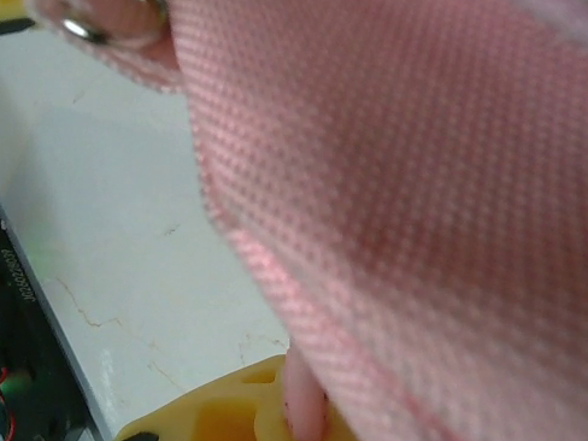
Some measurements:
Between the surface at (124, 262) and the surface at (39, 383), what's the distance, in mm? about 93 mm
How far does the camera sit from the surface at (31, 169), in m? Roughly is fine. about 0.28 m
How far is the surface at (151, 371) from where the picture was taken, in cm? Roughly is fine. about 20 cm
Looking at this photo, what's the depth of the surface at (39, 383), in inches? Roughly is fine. about 10 in
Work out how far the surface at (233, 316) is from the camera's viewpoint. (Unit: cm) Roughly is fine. about 18 cm
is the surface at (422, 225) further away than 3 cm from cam yep
